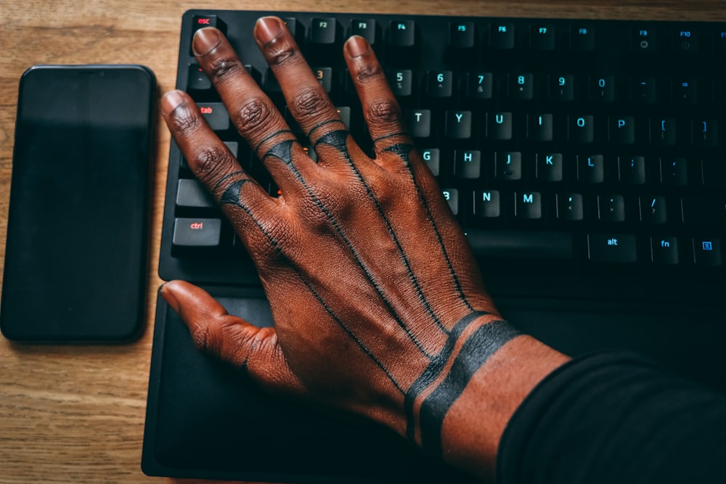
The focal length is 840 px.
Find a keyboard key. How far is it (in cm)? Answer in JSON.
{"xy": [521, 244], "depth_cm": 39.2}
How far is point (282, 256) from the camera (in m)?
0.386
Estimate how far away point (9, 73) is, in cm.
42.7
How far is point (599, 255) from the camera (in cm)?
39.1
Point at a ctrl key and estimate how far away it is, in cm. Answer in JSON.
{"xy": [196, 234], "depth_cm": 39.0}
